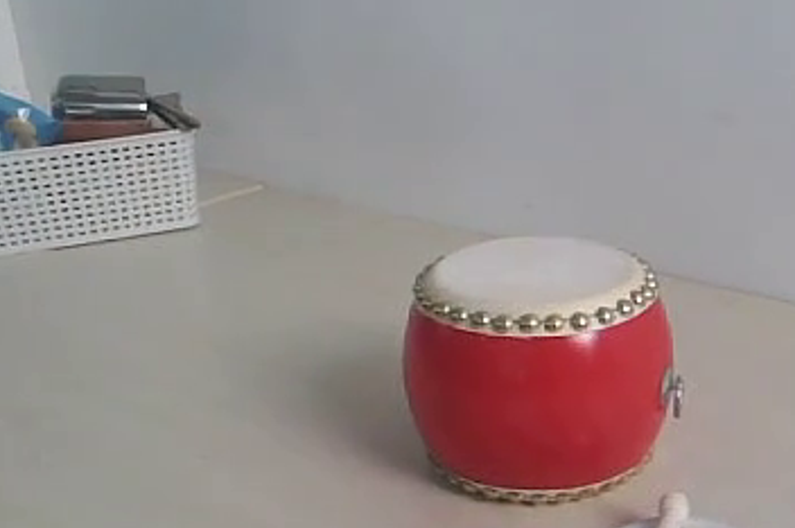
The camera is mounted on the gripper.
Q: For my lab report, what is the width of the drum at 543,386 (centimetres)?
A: 13.4 cm.
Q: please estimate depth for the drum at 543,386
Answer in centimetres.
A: 51.7 cm.
